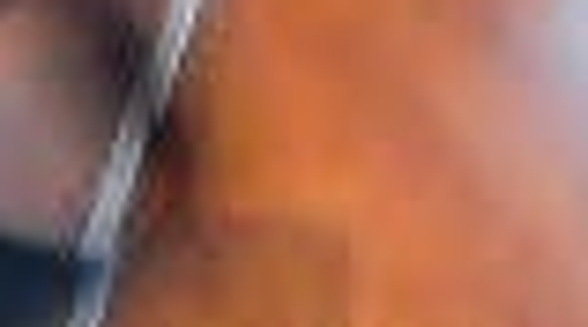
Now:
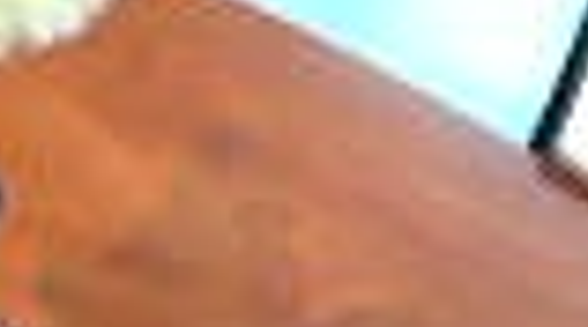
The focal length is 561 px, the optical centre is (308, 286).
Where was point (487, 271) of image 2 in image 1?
out of view
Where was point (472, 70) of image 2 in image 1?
out of view
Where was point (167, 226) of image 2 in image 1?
out of view
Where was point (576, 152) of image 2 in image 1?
out of view
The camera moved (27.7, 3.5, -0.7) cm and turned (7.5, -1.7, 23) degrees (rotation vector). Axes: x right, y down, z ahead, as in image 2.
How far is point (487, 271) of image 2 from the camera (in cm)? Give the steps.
Match in image 1: out of view, so can't triangulate
Depth ≈ 31.5 cm
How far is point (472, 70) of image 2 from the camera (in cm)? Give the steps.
Match in image 1: out of view, so can't triangulate
Depth ≈ 34.7 cm
